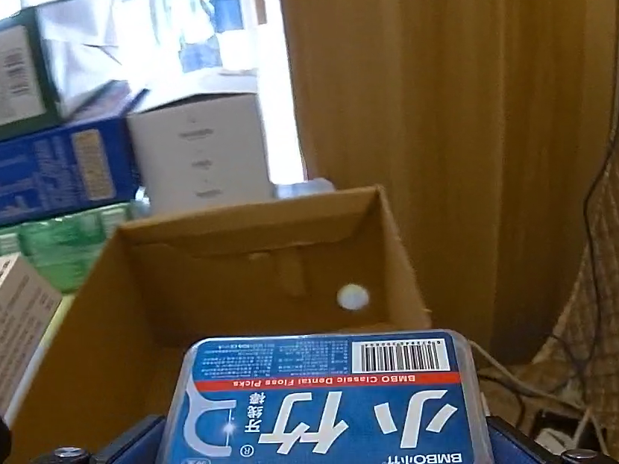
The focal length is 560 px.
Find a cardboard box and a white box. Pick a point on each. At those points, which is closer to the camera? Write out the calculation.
Cardboard box: pixel (16, 74), depth ≈ 44.1 cm
White box: pixel (198, 142), depth ≈ 52.0 cm
Depths: 44.1 < 52.0
Closer: cardboard box
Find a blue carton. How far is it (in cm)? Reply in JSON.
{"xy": [70, 165], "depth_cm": 49.9}
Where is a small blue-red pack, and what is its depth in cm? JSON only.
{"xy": [331, 435], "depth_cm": 11.5}
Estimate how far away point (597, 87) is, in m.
0.730
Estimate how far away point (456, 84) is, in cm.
70.4
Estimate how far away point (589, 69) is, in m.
0.713
